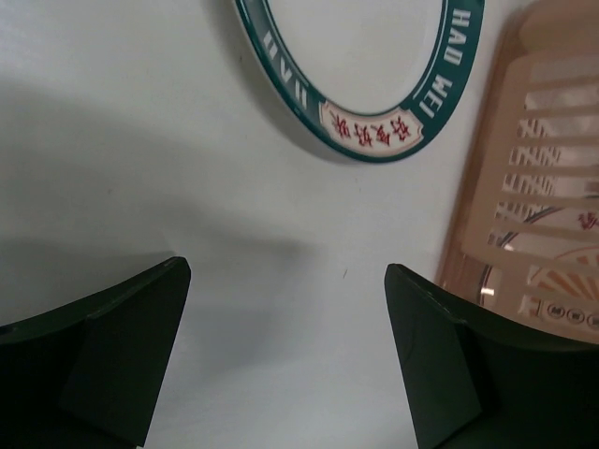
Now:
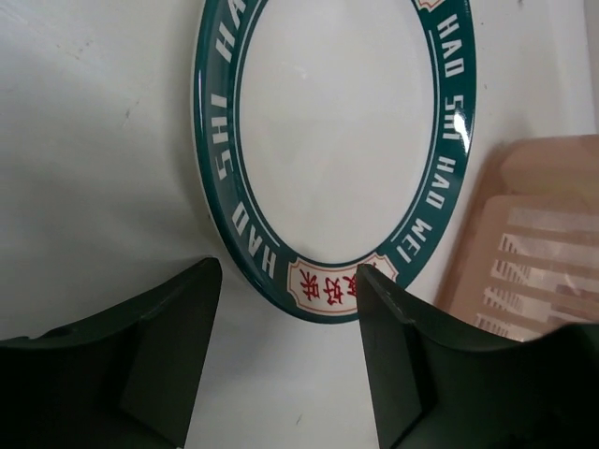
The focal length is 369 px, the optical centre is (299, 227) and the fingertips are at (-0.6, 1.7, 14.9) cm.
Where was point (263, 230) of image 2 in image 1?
[291, 65]
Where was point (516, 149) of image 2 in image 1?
[534, 9]
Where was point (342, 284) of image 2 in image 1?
[370, 132]
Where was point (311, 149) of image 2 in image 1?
out of view
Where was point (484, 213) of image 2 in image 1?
[505, 82]
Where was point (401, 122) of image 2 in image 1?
out of view
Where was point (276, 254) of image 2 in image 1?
[306, 91]
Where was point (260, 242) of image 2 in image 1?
[291, 75]
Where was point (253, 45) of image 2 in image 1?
out of view
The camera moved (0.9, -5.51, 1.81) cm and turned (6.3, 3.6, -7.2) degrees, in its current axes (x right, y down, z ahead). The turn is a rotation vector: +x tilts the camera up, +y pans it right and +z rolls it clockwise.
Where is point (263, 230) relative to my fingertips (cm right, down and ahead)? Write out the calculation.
In image 1: (291, 65)
Lens distortion: small
With the camera's turn undone = (291, 65) rotated by (-6.3, -3.6, 7.2) degrees = (286, 110)
Shift in y = 110 − 230 = -120 px
Pixels from centre = 110 − 227 = -117 px
Depth = (focal length × move down − pixels from centre × move ahead) ÷ shift = (369 × (-5.51) − (-117) × 1.81) ÷ (-120) = (-2033.19 − (-211.77)) ÷ (-120) = -1821.42 ÷ (-120) = 15.2 cm
Right of the camera = (x − centre x) × depth ÷ focal length = (263 − 299) × 15.2 ÷ 369 = -1.5 cm
Down from the camera = (y − centre y) × depth ÷ focal length = (230 − 227) × 15.2 ÷ 369 = 0.1 cm
Offset = (right, down, depth) − fingertips = (-1.5, 0.1, 15.2) − (-0.6, 1.7, 14.9) = (-0.9, -1.6, 0.3) cm
Between the fingers? maybe
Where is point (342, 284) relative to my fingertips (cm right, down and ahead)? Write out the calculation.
In image 1: (370, 132)
Lens distortion: small
With the camera's turn undone = (370, 132) rotated by (-6.3, -3.6, 7.2) degrees = (354, 183)
Shift in y = 183 − 284 = -101 px
Pixels from centre = 183 − 227 = -44 px
Depth = (focal length × move down − pixels from centre × move ahead) ÷ shift = (369 × (-5.51) − (-44) × 1.81) ÷ (-101) = (-2033.19 − (-79.64)) ÷ (-101) = -1953.55 ÷ (-101) = 19.3 cm
Right of the camera = (x − centre x) × depth ÷ focal length = (342 − 299) × 19.3 ÷ 369 = 2.2 cm
Down from the camera = (y − centre y) × depth ÷ focal length = (284 − 227) × 19.3 ÷ 369 = 3.0 cm
Offset = (right, down, depth) − fingertips = (2.2, 3.0, 19.3) − (-0.6, 1.7, 14.9) = (2.8, 1.3, 4.4) cm
Between the fingers? no
